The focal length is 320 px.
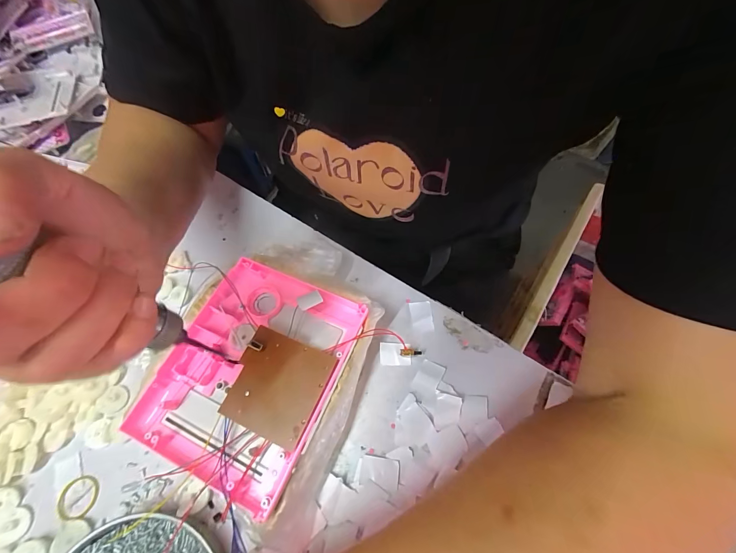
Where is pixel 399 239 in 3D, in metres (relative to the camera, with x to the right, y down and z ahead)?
(0.037, -0.043, 0.365)

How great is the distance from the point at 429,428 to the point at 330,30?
292mm

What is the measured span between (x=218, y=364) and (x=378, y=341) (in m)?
0.139

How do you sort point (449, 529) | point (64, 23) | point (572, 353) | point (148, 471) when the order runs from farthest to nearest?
1. point (572, 353)
2. point (64, 23)
3. point (148, 471)
4. point (449, 529)

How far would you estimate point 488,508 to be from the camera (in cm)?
13.8

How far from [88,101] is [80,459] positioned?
0.447 metres

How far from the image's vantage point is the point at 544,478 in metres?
0.137

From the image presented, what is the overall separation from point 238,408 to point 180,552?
106 millimetres

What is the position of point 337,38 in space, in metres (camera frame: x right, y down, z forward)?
(-0.019, -0.147, 0.195)

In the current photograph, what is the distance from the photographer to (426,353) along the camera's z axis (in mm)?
291

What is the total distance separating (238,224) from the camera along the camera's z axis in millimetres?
373

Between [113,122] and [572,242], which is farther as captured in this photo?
[572,242]

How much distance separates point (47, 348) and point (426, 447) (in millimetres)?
239

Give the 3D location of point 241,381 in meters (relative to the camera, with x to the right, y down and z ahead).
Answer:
(-0.100, 0.083, 0.250)

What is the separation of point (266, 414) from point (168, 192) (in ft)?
0.589

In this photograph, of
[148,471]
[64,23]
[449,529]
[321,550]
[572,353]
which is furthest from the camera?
[572,353]

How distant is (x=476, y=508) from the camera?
140 millimetres

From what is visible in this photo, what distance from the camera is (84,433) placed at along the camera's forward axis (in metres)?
0.271

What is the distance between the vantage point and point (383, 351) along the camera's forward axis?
29.3 centimetres

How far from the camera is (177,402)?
0.252 metres

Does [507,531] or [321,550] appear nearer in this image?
[507,531]

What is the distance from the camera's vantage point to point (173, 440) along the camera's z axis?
0.778ft

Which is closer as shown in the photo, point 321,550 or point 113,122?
point 321,550
